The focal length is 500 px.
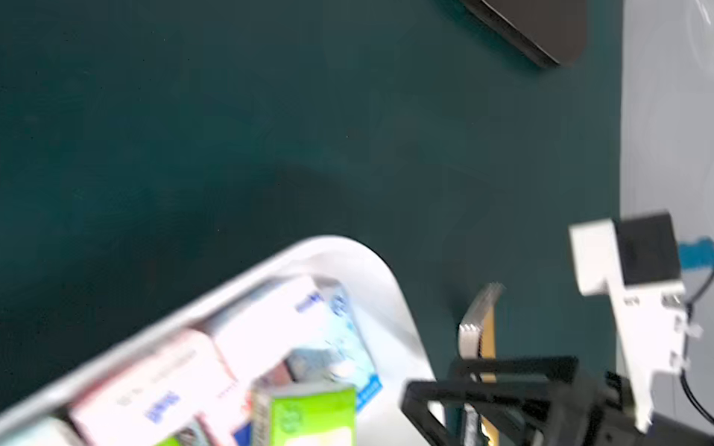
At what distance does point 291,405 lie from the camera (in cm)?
24.3

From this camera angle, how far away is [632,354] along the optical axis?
0.653ft

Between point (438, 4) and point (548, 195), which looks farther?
point (548, 195)

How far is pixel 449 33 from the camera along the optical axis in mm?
410

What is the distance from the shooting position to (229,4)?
1.012 feet

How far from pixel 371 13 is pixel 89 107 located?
0.638 feet

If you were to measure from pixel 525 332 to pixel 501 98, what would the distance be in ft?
0.653

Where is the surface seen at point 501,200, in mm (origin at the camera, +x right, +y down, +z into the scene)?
(128, -18, 432)

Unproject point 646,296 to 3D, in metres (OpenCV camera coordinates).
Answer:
(0.123, 0.029, 0.198)

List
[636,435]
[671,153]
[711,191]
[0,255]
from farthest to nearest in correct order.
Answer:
1. [671,153]
2. [711,191]
3. [0,255]
4. [636,435]

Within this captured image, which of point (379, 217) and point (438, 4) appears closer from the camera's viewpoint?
point (379, 217)

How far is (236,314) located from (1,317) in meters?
0.103

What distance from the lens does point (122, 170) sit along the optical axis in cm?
26.9

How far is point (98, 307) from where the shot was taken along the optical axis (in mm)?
257

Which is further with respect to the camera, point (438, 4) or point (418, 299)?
point (438, 4)

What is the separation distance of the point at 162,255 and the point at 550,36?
0.379 metres

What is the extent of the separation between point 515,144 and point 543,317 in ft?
0.510

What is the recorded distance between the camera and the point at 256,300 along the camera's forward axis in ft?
0.761

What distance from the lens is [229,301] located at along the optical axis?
0.234m

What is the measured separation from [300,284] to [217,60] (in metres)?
0.136

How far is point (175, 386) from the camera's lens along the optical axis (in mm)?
204

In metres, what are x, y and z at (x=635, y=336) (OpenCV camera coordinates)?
(0.119, 0.046, 0.199)

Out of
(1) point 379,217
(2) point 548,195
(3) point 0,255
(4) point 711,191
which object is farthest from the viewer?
(4) point 711,191
